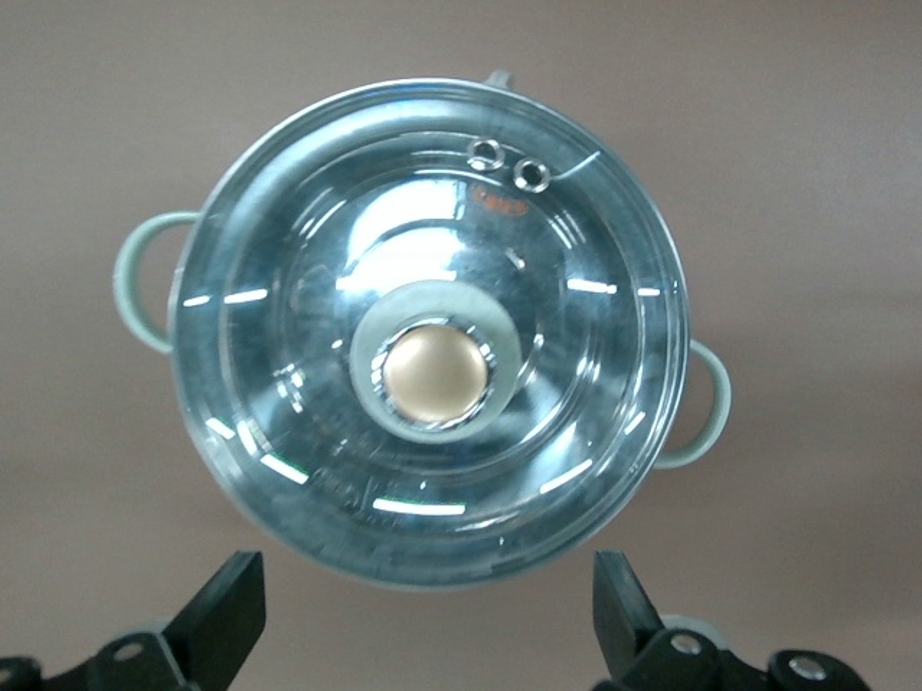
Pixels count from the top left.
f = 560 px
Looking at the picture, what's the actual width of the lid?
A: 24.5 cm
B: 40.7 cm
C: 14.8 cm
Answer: A: 24.5 cm
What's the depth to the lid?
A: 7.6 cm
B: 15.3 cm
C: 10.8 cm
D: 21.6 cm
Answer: D: 21.6 cm
